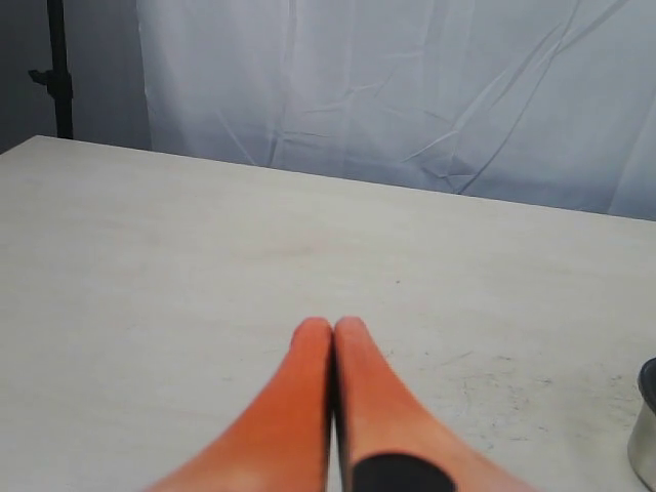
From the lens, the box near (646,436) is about 12.9 in away.
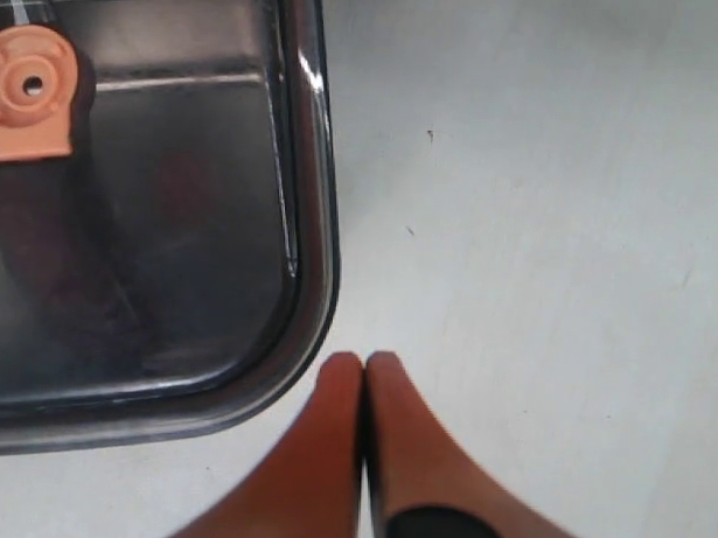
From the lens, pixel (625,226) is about 8.8 in away.
